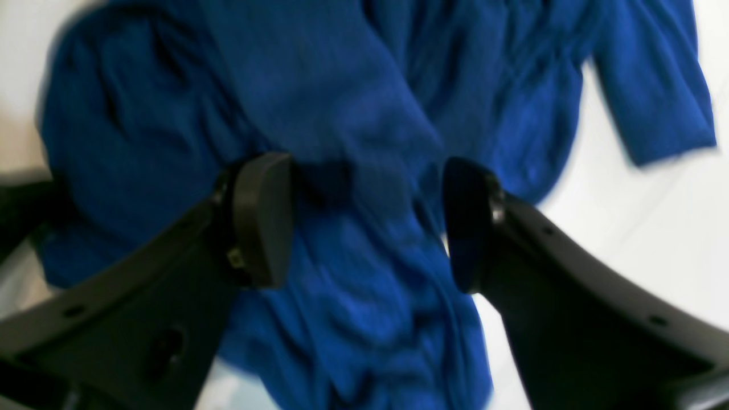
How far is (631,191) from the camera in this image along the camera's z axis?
0.605ft
